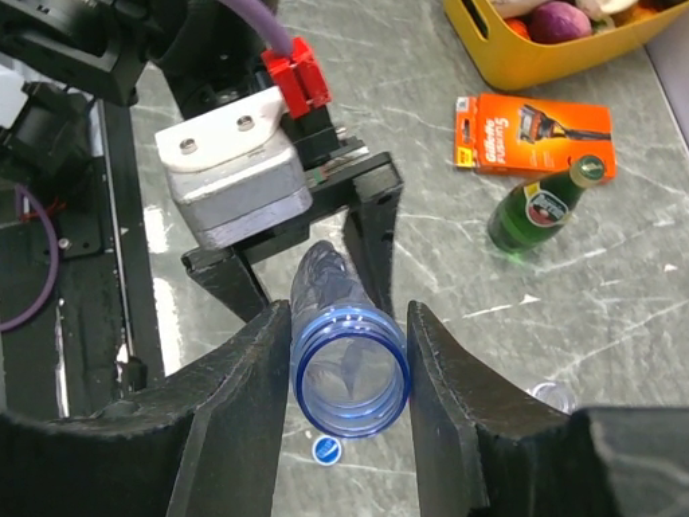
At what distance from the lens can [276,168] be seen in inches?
6.71

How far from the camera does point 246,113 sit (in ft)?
0.597

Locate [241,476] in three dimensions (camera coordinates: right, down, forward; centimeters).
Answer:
(-1.7, 3.7, 9.0)

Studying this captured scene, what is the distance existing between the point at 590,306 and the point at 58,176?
0.614 metres

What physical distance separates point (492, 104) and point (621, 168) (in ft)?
0.642

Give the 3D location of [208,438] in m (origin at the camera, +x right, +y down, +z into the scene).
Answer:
(-0.018, 0.024, 0.072)

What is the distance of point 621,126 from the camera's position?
2.279ft

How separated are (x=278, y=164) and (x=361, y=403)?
7.9 centimetres

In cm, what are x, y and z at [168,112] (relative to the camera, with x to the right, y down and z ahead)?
(-21.2, -17.7, 64.2)

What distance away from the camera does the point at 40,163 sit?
48.8 cm

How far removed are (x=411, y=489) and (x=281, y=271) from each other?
0.890ft

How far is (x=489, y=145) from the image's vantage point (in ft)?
2.107

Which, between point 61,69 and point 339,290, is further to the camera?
point 61,69

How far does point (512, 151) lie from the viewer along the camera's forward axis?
643 millimetres

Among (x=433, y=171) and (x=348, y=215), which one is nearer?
(x=348, y=215)

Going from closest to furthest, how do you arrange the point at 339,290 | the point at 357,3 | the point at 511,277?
the point at 339,290, the point at 511,277, the point at 357,3

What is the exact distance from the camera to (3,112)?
17.77 inches

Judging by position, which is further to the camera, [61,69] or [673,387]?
[673,387]

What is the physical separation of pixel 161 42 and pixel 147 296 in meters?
0.393

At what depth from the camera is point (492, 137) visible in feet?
2.118

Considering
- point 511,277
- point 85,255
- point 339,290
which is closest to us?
point 339,290

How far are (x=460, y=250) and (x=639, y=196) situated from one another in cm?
26.1

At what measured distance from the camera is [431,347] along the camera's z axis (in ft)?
0.347
